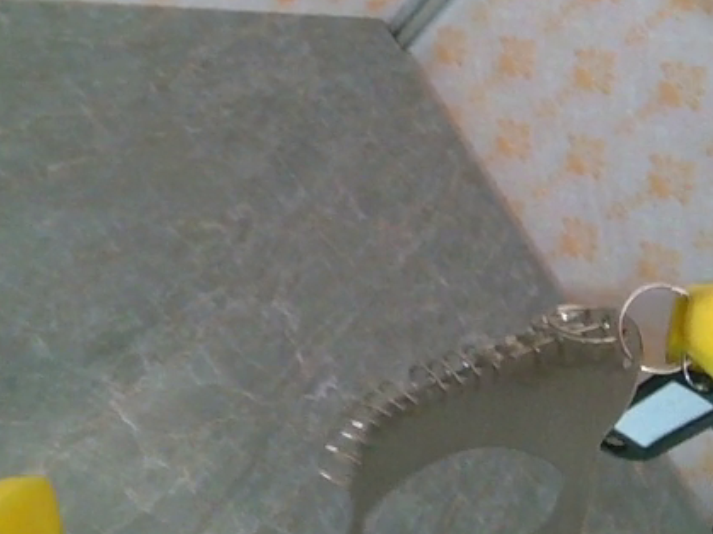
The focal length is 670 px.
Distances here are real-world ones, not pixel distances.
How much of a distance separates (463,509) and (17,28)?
49.8 cm

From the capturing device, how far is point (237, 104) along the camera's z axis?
0.60 meters

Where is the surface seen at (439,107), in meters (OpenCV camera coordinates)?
(0.100, -0.191, 0.796)

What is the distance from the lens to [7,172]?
0.44 meters

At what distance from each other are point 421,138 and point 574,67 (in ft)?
0.61

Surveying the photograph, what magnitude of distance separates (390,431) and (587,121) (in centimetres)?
62.4

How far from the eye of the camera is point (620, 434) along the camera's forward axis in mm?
195

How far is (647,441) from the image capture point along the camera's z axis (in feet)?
0.63

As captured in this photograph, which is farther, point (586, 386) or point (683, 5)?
point (683, 5)

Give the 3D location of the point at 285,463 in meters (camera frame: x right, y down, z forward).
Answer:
(-0.047, 0.131, 0.453)

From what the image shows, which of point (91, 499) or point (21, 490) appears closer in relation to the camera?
point (21, 490)

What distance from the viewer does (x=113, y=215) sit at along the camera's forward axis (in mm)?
470

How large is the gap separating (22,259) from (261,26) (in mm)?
366

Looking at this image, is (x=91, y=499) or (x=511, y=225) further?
(x=511, y=225)

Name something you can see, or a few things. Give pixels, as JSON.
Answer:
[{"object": "keyring", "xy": [586, 327]}]

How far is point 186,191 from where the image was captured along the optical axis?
0.52 m

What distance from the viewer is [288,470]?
45.2 centimetres

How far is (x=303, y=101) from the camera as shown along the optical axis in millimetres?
652
